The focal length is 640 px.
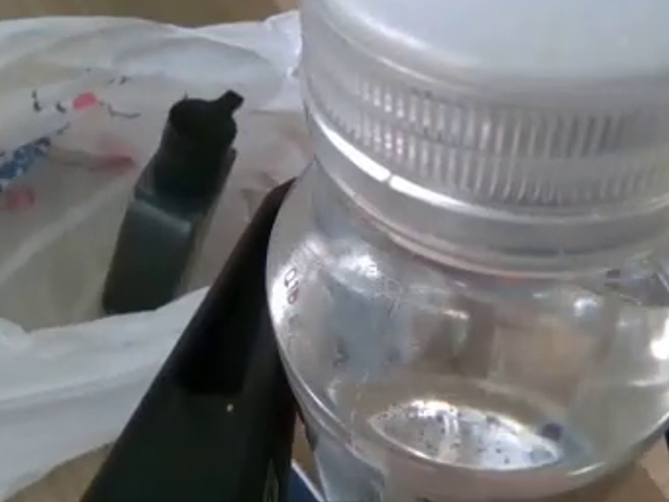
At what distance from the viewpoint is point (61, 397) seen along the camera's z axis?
0.266 metres

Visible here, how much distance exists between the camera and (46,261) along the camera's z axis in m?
0.381

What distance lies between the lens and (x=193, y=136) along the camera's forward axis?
29.8 cm

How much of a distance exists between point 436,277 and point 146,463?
0.039 m

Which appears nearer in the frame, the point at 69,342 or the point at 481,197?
the point at 481,197

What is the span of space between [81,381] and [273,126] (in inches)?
7.81

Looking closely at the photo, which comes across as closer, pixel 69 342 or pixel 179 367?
pixel 179 367

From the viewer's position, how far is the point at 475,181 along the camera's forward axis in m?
0.061

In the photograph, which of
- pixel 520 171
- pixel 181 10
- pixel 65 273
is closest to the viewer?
pixel 520 171

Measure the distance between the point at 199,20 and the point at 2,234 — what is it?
0.866 feet

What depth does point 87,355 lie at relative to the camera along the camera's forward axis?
0.234 metres

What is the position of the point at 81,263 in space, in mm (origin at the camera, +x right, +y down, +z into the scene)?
(-144, 7, 386)

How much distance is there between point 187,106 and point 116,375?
0.123m

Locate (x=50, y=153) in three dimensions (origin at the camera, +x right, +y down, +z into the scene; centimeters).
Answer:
(-16.8, -5.9, 40.1)

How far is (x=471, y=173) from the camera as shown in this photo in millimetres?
60

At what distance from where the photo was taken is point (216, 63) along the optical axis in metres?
0.377

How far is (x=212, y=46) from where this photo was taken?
0.376m

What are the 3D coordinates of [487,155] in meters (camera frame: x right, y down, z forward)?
(0.014, -0.009, 0.058)

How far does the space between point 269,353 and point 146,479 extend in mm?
22

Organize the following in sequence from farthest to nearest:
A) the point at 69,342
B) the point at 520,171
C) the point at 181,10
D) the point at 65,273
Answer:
1. the point at 181,10
2. the point at 65,273
3. the point at 69,342
4. the point at 520,171

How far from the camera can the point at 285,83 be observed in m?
0.380

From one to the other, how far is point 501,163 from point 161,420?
0.051m

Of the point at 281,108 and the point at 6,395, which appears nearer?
the point at 6,395
